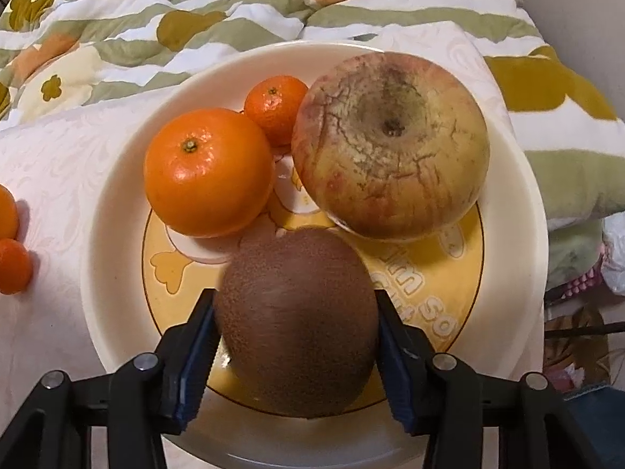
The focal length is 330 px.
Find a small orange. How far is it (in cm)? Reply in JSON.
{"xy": [209, 162], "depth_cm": 11.9}
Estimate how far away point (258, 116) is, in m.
0.150
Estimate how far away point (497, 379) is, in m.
0.070
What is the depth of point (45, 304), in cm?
15.9
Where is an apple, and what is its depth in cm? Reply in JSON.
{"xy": [391, 149], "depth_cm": 9.4}
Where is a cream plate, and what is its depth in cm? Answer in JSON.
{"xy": [471, 285], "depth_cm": 12.2}
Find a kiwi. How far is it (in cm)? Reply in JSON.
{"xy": [296, 307], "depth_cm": 9.0}
